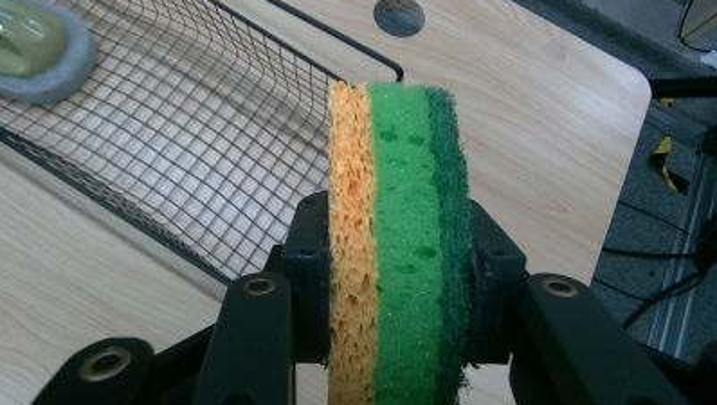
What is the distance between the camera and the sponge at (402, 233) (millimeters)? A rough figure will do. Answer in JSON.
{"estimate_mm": 76}
